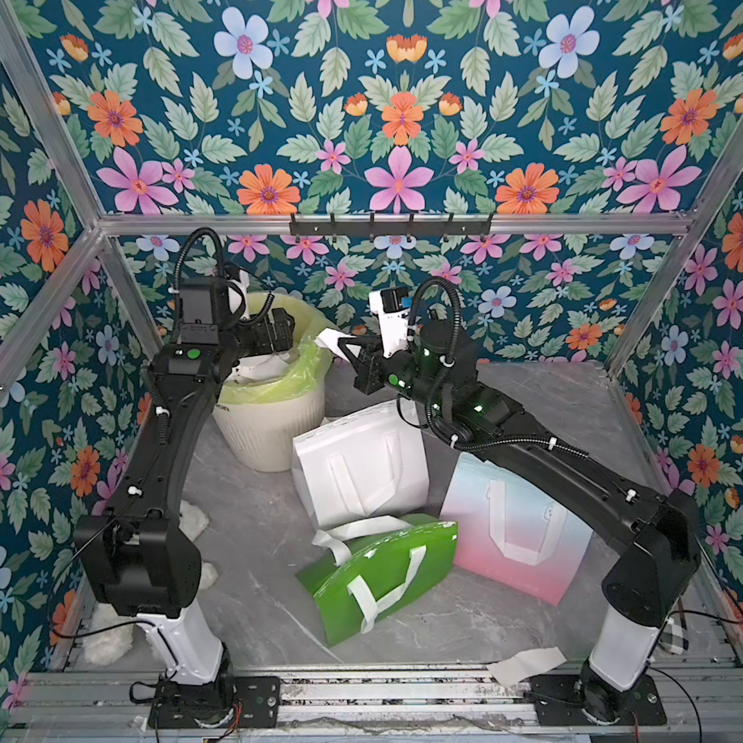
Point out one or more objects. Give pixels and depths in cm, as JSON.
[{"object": "green white tote bag", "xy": [370, 570], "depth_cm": 68.3}, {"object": "black hook rack", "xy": [296, 228], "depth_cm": 93.5}, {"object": "aluminium front base rail", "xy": [333, 707], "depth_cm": 76.4}]
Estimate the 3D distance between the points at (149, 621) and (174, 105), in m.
0.799
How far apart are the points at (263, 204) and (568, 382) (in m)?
0.839
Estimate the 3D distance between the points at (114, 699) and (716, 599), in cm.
110.0
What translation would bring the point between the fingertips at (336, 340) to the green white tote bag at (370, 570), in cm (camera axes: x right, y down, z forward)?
5.2, 33.9, -3.9
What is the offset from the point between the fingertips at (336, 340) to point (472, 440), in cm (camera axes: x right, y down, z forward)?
17.6, 14.3, -14.6
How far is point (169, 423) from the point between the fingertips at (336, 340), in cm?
29.1
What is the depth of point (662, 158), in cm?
86.7
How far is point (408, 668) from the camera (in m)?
0.798
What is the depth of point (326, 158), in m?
0.863
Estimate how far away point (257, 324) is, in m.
0.724
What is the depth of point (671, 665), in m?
0.808
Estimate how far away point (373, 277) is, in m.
1.074
